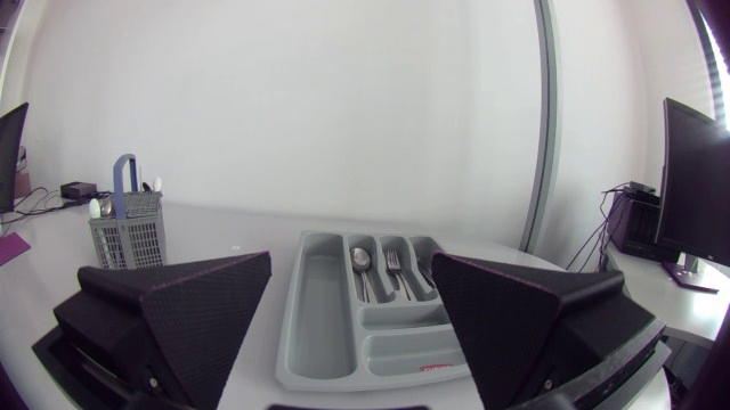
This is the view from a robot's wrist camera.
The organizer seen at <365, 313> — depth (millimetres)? 309 mm
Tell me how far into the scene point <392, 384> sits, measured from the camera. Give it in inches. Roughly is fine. 8 in
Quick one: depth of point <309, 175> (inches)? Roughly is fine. 31 in
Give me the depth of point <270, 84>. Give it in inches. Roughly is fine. 29 in
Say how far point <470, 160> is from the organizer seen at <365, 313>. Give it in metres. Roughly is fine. 0.67 m
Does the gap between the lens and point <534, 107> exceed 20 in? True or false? true
